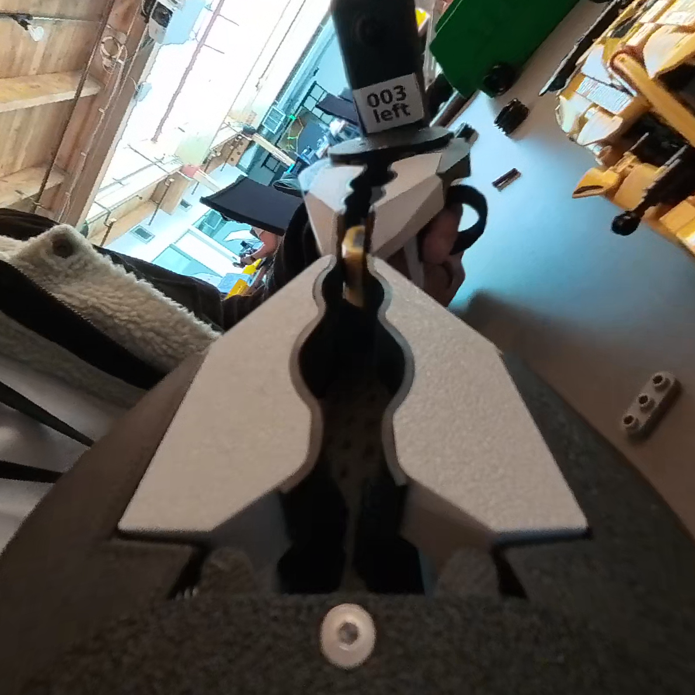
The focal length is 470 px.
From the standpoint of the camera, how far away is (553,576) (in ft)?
0.198

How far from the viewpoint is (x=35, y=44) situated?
399.5 centimetres

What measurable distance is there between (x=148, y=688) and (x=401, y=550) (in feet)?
0.544

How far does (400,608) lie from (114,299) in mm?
326

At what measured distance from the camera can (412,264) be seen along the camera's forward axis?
0.217 m

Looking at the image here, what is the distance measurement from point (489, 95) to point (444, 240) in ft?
1.321

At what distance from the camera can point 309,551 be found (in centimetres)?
25.2

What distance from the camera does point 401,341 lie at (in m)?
0.099

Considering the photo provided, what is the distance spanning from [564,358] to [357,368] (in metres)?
0.181

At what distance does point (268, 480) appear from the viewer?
7.2 centimetres

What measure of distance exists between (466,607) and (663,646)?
2.2 cm

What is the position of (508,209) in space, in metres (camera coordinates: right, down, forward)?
(0.119, -0.104, 0.337)

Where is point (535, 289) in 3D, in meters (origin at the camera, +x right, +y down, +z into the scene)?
(0.101, -0.033, 0.250)

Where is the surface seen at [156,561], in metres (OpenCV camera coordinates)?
(-0.024, 0.027, 0.063)

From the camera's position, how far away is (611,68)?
0.529 ft

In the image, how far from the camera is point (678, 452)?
13.9cm

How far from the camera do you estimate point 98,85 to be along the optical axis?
4.720 m
